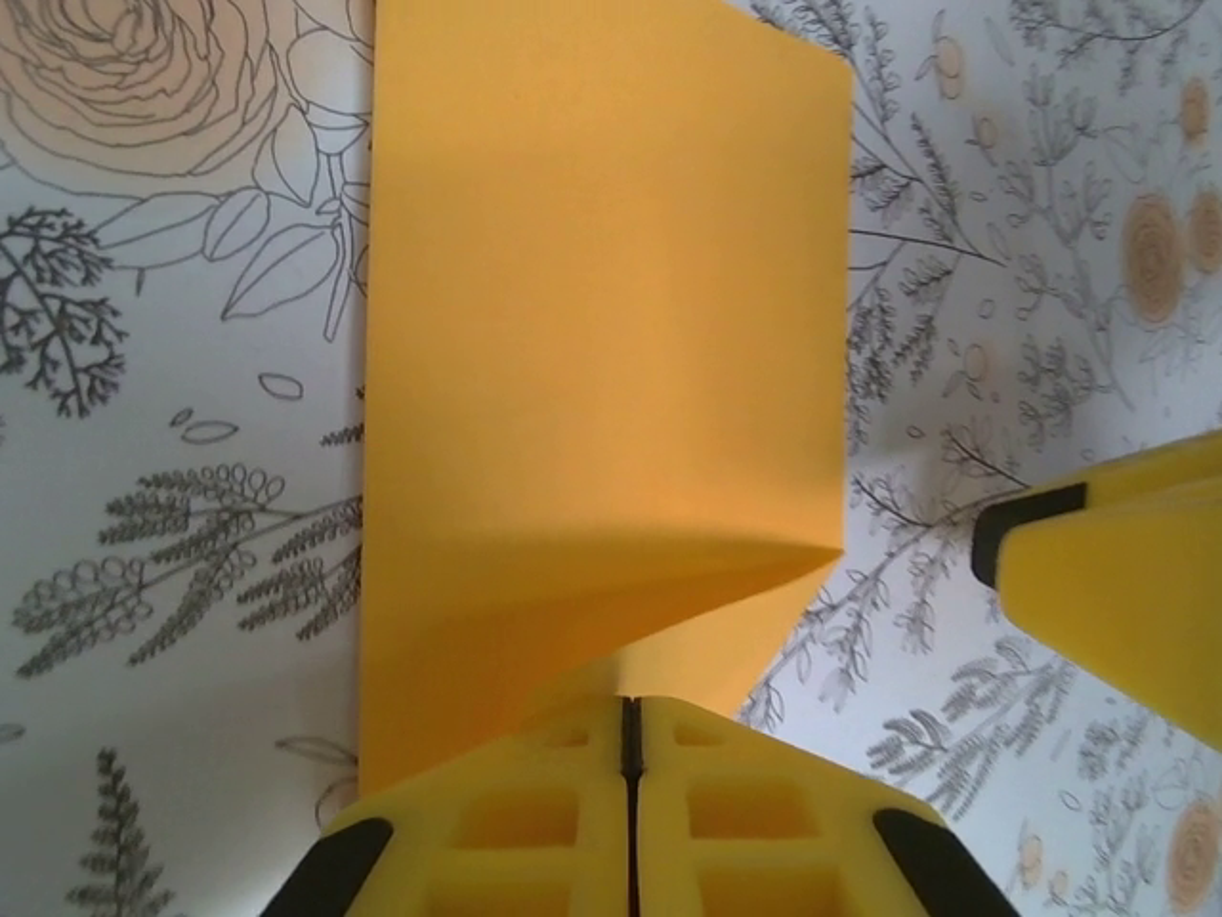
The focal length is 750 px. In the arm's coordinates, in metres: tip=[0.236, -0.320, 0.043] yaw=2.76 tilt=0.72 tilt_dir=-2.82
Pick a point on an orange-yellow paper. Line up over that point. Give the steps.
Orange-yellow paper: at (604, 457)
Spot straight below the gripper: (536, 681)
Error right in the image: about 0.013 m
Error up in the image: about 0.035 m
Image right, in the arm's axes = (cos(yaw), sin(yaw)) = (cos(2.76), sin(2.76)) = (-0.928, 0.372)
Image up, in the arm's axes = (-sin(yaw), cos(yaw)) = (-0.372, -0.928)
Move = error right * image right + error up * image up = 0.013 * (-0.928, 0.372) + 0.035 * (-0.372, -0.928) = (-0.025, -0.028) m
Target = tip + move = (0.236, -0.320) + (-0.025, -0.028) = (0.211, -0.348) m
Distance to move = sqrt((-0.025)^2 + (-0.028)^2) = 0.038 m
Already lined up (within 0.02 m)? 0.038 >= 0.02, so no
